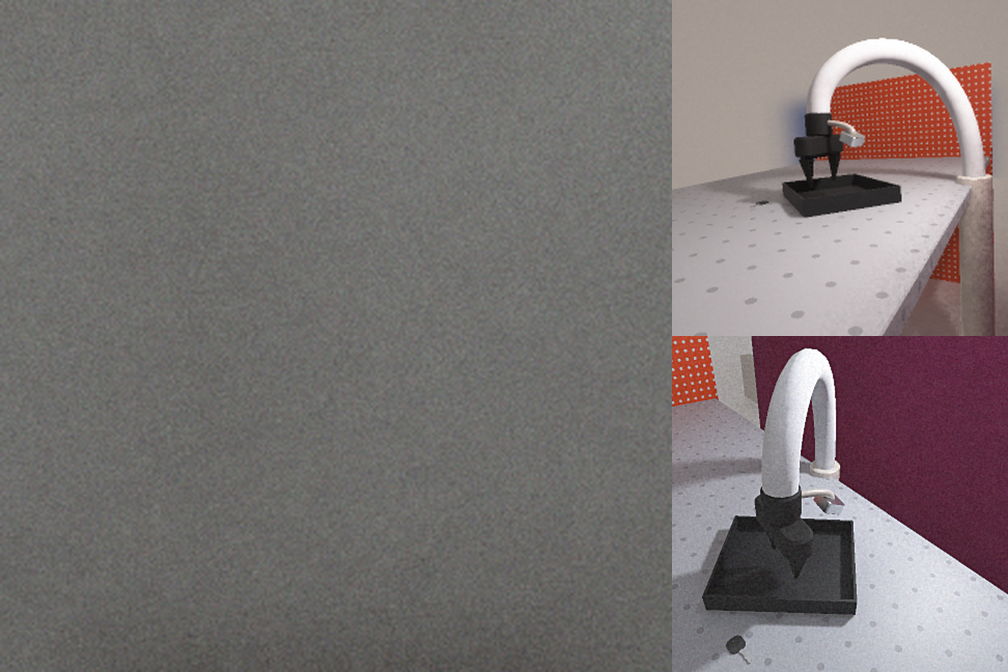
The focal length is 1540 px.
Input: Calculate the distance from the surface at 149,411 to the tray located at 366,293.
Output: about 2.6 cm
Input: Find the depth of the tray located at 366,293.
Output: about 15.0 cm
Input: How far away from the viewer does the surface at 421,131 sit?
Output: about 14.2 cm
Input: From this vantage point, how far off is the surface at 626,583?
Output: about 16.6 cm
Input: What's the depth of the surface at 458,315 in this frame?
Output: about 15.1 cm
